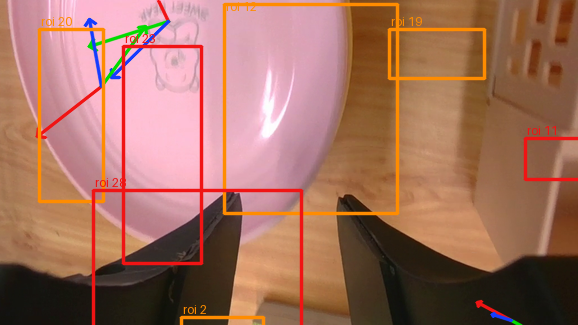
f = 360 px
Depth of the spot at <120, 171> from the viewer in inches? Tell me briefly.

Approximately 8.7in.

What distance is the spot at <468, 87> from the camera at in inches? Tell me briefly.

Around 7.5in.

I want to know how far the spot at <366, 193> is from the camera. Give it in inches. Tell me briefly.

Roughly 8.8in.

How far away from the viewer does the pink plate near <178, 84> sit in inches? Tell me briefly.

7.8in or so.

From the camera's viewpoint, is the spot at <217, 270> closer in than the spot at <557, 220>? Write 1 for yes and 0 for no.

1

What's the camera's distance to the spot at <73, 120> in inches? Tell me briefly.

That's 8.7in.

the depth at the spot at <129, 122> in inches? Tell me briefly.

8.5in.

